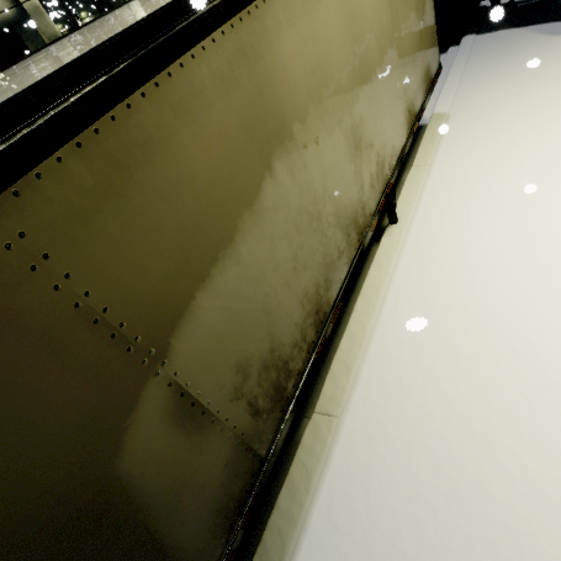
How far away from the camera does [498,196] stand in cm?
571

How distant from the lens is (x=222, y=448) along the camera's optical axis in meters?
2.74

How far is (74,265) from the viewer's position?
6.30 ft

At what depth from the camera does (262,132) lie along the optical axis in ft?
9.88

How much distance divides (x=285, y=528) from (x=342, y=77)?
176 inches

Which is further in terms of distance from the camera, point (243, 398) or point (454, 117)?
point (454, 117)

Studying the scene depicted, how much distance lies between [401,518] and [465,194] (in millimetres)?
4819

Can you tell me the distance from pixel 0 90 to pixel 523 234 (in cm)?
546

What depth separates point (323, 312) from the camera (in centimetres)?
389

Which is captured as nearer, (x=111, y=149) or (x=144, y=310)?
(x=111, y=149)

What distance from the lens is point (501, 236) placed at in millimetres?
5142

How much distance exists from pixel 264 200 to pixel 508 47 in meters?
9.61

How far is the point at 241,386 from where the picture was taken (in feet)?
9.47

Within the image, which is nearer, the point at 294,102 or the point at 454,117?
the point at 294,102

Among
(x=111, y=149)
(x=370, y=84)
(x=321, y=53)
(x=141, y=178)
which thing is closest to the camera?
(x=111, y=149)

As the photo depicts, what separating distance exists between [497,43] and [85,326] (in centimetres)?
1153

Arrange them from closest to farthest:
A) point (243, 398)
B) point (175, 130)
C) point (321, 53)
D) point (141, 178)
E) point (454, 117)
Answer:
point (141, 178), point (175, 130), point (243, 398), point (321, 53), point (454, 117)

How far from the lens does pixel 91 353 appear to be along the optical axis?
1.99 meters

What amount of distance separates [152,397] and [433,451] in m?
2.74

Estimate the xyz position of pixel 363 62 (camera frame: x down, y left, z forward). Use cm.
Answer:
(-241, -94, 445)

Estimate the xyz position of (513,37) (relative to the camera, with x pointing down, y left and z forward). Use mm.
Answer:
(-5928, -5723, 9411)

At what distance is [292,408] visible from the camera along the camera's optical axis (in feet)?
11.2

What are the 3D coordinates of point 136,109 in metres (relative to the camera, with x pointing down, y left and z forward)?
(-0.86, 0.72, 2.16)
